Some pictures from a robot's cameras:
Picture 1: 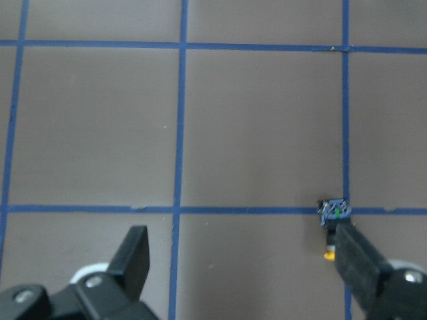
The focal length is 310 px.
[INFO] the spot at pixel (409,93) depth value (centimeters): 46.0
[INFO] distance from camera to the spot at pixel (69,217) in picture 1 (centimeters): 43.1
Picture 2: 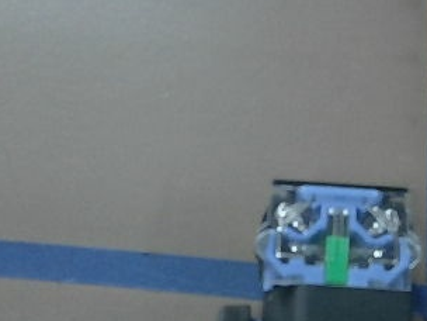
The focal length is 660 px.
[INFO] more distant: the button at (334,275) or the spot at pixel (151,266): spot at pixel (151,266)
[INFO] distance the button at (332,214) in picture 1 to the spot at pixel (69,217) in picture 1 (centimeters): 36.1
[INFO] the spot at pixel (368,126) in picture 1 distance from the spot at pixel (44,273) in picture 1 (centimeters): 49.8
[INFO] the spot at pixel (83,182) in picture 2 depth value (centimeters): 18.9
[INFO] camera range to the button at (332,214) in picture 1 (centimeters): 42.2
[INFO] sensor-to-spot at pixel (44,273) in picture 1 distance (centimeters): 42.2
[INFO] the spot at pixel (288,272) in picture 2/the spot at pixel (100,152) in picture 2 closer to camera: spot at pixel (288,272) in picture 2
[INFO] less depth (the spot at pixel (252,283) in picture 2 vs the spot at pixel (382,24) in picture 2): spot at pixel (252,283) in picture 2
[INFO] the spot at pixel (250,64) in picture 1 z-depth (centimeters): 46.0
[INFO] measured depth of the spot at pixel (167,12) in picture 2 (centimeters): 21.0
